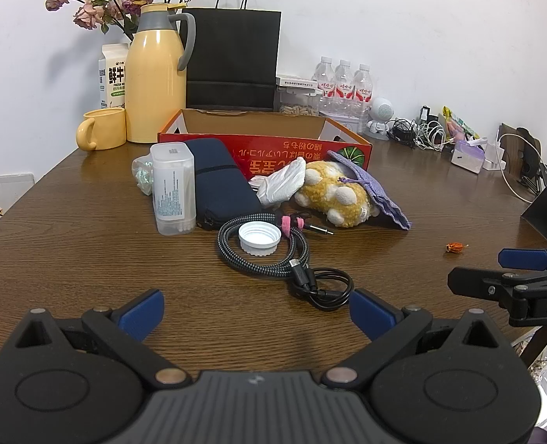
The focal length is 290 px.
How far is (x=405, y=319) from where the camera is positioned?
0.289 feet

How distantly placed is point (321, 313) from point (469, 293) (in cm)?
11.6

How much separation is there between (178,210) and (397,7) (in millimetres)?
963

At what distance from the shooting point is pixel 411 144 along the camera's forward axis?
85.3 centimetres

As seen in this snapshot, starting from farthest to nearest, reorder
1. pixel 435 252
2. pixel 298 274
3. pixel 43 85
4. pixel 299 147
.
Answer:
pixel 43 85
pixel 299 147
pixel 435 252
pixel 298 274

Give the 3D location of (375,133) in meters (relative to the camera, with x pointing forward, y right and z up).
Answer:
(0.876, 0.332, 0.284)

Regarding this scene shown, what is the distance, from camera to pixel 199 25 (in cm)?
59.1

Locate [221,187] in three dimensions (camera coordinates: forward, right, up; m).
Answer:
(0.323, -0.058, 0.038)

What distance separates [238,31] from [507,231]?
29.04 inches

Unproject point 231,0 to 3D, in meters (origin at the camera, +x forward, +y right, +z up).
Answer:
(0.645, -0.108, 0.629)

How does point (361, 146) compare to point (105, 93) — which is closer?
point (361, 146)

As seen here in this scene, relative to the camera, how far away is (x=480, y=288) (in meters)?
0.15

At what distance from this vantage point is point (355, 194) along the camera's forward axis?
316 mm

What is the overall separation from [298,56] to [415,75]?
433mm

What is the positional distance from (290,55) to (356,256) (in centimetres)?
70.4

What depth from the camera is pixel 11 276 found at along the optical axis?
0.642ft

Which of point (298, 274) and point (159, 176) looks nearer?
point (298, 274)

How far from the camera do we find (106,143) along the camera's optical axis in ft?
1.72

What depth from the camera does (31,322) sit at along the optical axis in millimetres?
67

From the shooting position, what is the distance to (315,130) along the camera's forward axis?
2.100 ft

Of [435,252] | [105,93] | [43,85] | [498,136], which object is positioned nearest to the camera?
[435,252]

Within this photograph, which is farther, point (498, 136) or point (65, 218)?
point (498, 136)

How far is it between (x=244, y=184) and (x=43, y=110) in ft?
2.77
